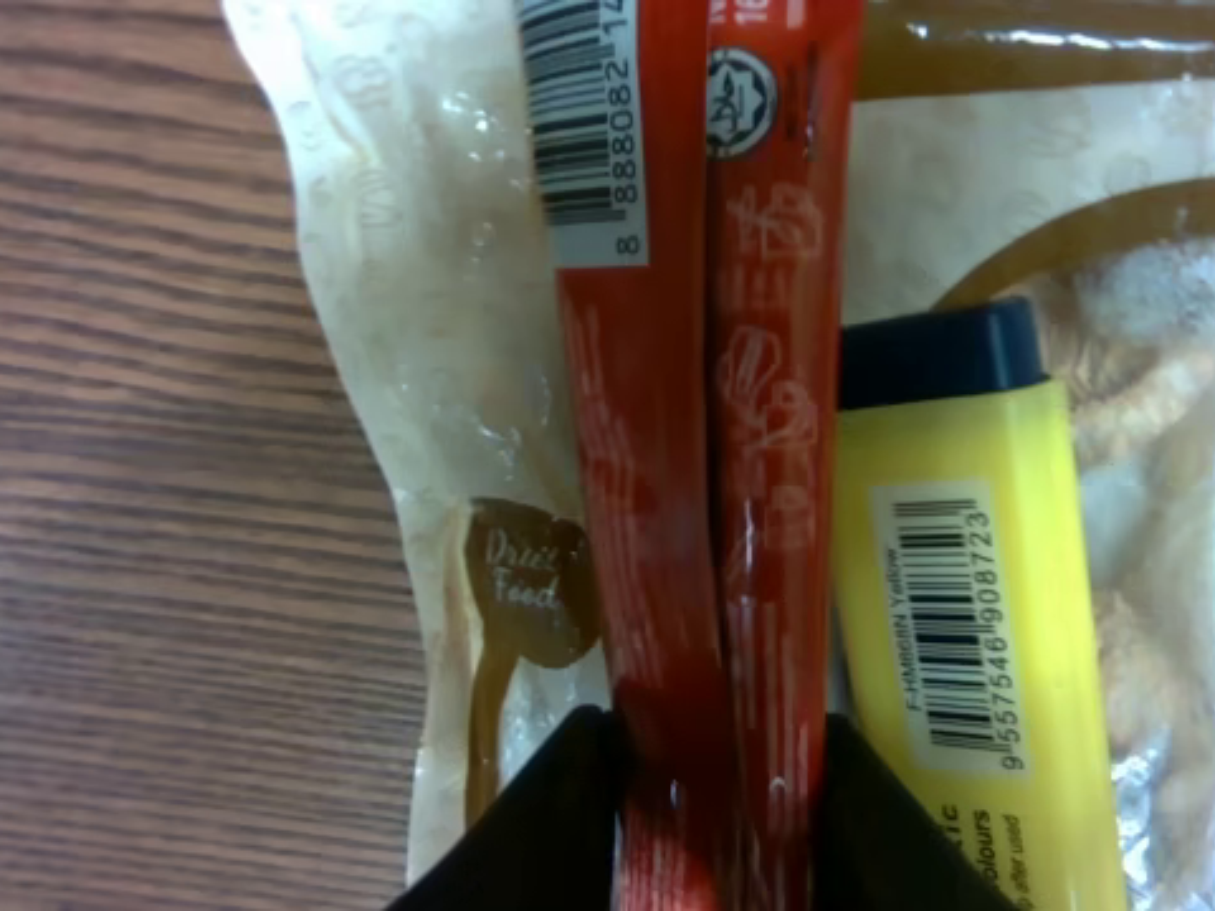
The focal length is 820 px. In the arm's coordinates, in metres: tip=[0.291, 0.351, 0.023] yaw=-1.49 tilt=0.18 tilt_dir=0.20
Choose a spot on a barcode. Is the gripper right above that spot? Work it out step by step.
Barcode: pixel (937, 520)
Going straight down, the gripper lands at: (716, 752)
Gap right in the picture ≈ 0.023 m
Gap up in the picture ≈ 0.030 m
Picture right, in the arm's axes = (cos(yaw), sin(yaw)) = (cos(-1.49), sin(-1.49)) = (0.081, -0.997)
Picture up, in the arm's axes = (-sin(yaw), cos(yaw)) = (0.997, 0.081)
Move = gap right * picture right + gap up * picture up = 0.023 * (0.081, -0.997) + 0.030 * (0.997, 0.081) = (0.032, -0.021) m
New position = tip + move = (0.291, 0.351) + (0.032, -0.021) = (0.323, 0.330) m
Length of the move = sqrt(0.032^2 + (-0.021)^2) = 0.038 m
Lined up (within 0.02 m)? 0.038 >= 0.02, so no
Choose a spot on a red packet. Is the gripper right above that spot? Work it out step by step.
Red packet: pixel (785, 41)
Going straight down, the gripper lands at: (716, 752)
Gap right in the picture ≈ 0.005 m
Gap up in the picture ≈ 0.075 m
Picture right, in the arm's axes = (cos(yaw), sin(yaw)) = (cos(-1.49), sin(-1.49)) = (0.081, -0.997)
Picture up, in the arm's axes = (-sin(yaw), cos(yaw)) = (0.997, 0.081)
Move = gap right * picture right + gap up * picture up = 0.005 * (0.081, -0.997) + 0.075 * (0.997, 0.081) = (0.075, 0.001) m
New position = tip + move = (0.291, 0.351) + (0.075, 0.001) = (0.366, 0.352) m
Length of the move = sqrt(0.075^2 + 0.001^2) = 0.075 m
Lined up (within 0.02 m)? 0.075 >= 0.02, so no
